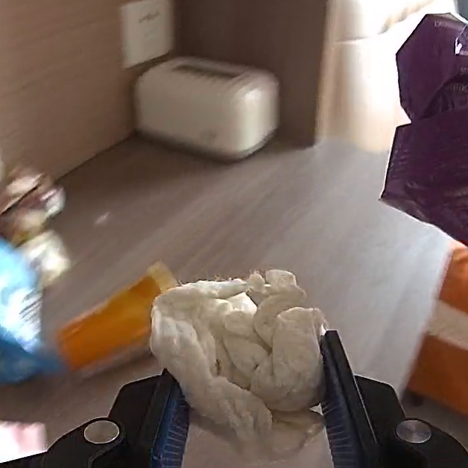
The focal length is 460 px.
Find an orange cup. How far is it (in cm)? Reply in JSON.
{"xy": [109, 327], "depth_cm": 30.4}
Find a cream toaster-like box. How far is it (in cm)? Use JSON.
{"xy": [206, 107], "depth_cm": 53.1}
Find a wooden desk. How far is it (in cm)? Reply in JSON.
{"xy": [250, 216], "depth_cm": 47.5}
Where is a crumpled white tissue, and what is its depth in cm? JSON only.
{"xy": [242, 347], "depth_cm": 10.3}
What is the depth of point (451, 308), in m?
0.848
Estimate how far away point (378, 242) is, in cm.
45.2
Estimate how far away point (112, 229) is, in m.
0.449
